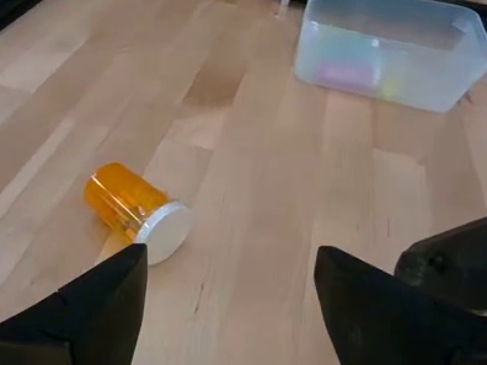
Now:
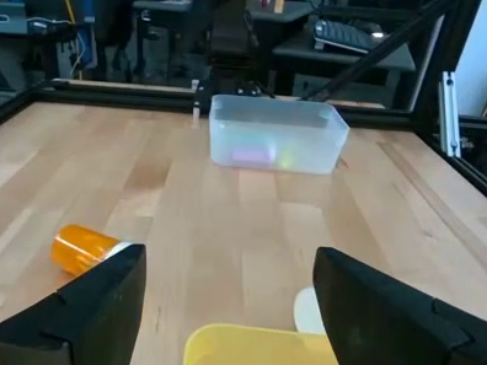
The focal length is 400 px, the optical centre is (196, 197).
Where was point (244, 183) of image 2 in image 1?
[331, 114]
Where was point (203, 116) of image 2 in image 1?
[294, 4]
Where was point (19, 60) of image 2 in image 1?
out of view
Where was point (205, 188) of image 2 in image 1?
[282, 114]
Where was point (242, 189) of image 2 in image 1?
[328, 122]
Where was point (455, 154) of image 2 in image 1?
out of view
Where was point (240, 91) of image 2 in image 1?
out of view
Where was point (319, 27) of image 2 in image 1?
out of view
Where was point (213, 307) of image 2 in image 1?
[266, 292]
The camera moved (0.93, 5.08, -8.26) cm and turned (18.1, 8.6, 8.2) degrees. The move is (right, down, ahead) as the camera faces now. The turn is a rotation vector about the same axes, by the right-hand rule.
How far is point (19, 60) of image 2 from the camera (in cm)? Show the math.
Same point in image 1: out of view, so can't triangulate
Depth by eye ≈ 239.6 cm
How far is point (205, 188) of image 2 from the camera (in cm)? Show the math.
Same point in image 1: (282, 114)
Lens distortion: small
Without the rotation = (282, 114) rotated by (-18.1, -8.6, -8.2) degrees = (216, 235)
Disparity in y = 235 - 188 = 47 px
Pixels from centre = 235 - 197 = 38 px
Depth = (focal length · move down - pixels from centre · move ahead) / disparity = (400 · 5.08 - 38 · (-8.26)) / 47 = (2032 - (-313.88)) / 47 = 2345.88 / 47 = 49.9 cm
